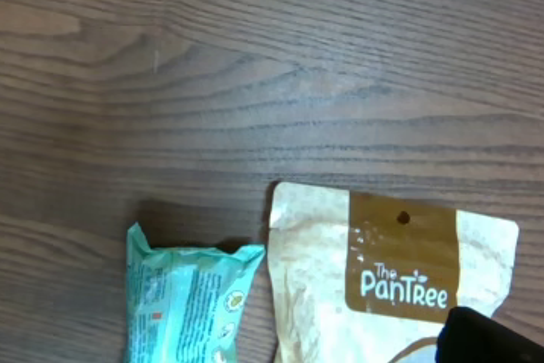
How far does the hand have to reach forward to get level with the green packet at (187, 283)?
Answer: That'd be 0.139 m.
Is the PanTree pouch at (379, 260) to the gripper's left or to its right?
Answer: Right, no doubt.
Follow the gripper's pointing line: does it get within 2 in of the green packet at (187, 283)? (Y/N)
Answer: N
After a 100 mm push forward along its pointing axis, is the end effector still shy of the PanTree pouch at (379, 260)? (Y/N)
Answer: Y
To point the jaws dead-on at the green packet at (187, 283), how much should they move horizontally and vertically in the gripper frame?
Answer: Aligning the claw with the green packet at (187, 283) in the gripper's frame takes 0.007 m left and 0.108 m down.
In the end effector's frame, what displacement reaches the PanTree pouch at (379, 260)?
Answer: Go 0.100 m right, 0.102 m down and 0.151 m forward.
